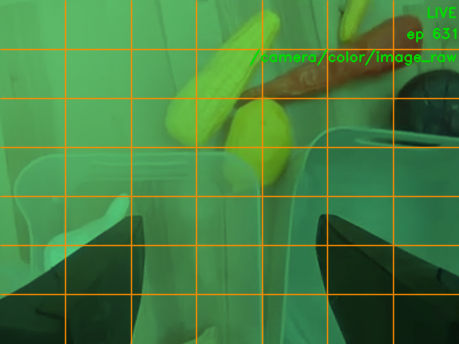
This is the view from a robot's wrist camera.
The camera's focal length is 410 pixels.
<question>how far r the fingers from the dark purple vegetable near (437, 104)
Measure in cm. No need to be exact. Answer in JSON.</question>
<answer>{"value_cm": 25}</answer>
